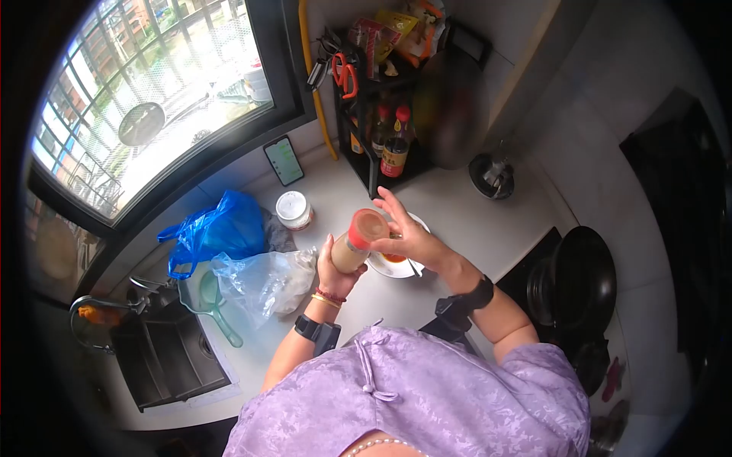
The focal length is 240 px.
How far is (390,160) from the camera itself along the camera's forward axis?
59.8 cm

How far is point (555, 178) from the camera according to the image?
0.725 m

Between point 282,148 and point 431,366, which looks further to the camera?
point 282,148

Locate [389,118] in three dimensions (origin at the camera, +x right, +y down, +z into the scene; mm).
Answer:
(20, -275, 573)

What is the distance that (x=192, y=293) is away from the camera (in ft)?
1.758

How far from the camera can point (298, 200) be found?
1.939ft

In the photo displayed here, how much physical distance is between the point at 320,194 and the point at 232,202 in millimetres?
284

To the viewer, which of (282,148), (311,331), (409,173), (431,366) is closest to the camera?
(431,366)

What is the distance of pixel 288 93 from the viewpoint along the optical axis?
18.49 inches

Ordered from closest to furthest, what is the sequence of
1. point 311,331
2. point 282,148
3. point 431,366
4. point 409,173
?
point 431,366
point 311,331
point 282,148
point 409,173

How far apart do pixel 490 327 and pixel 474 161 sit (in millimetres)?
540

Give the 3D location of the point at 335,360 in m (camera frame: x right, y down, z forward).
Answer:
(-0.060, 0.176, 0.260)

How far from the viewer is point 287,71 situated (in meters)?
0.408

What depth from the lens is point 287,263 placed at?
0.518m

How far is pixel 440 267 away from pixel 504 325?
14.8 cm

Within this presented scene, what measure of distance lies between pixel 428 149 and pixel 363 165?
0.692ft

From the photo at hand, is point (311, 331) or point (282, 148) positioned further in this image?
point (282, 148)

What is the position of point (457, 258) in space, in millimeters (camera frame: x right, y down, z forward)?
(108, 51, 323)

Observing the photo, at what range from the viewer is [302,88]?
0.450 meters

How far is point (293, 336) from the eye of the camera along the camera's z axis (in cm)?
36.1

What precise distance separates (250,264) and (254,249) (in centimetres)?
10.8

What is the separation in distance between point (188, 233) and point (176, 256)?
9.0cm
